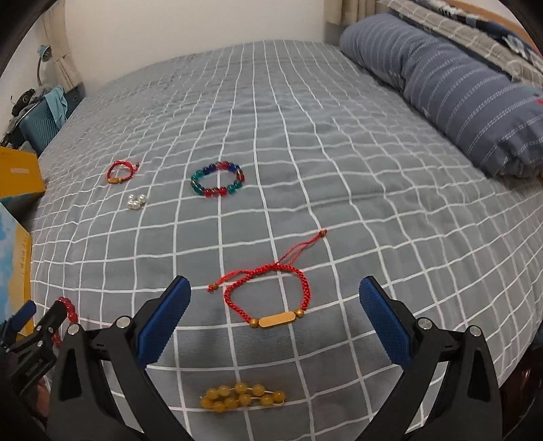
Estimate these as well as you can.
> Check which of pixel (209, 87) and pixel (181, 191) is farther from the camera.
Pixel (209, 87)
> Check which of pixel (322, 152) and pixel (260, 306) is farther from the camera.
Pixel (322, 152)
> Check which of pixel (309, 355) and pixel (322, 122) is farther from the camera.
Pixel (322, 122)
> please estimate depth for pixel (309, 296)
In mm, please.
166 mm
